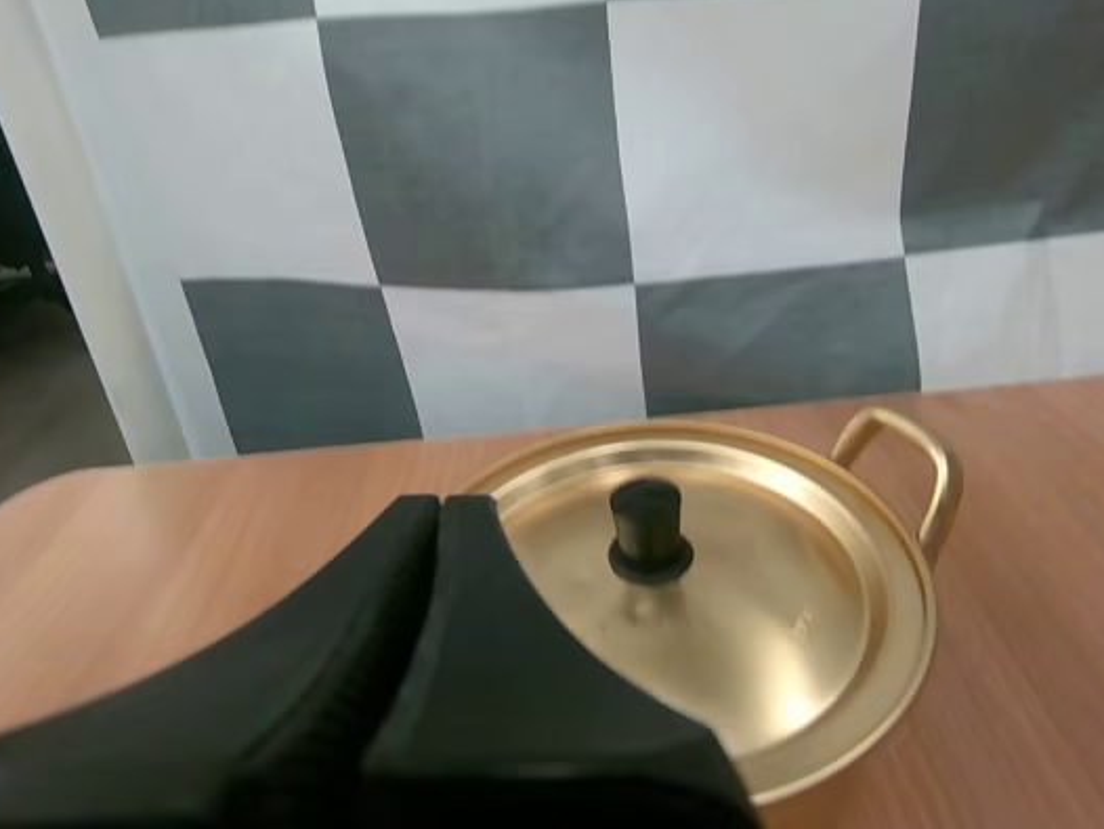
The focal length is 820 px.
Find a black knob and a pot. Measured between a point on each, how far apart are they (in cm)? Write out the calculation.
Black knob: at (651, 555), depth ~ 25.6 cm
Pot: at (720, 561), depth ~ 26.0 cm
Gap across the image ~ 2.3 cm
Depth gap = 26.0 - 25.6 = 0.4 cm
Total distance = sqrt(gap across the image**2 + depth gap**2) = sqrt(2.3**2 + 0.4**2) = 2.3 cm
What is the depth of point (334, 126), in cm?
45.8
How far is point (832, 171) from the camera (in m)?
0.45
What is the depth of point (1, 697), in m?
0.34
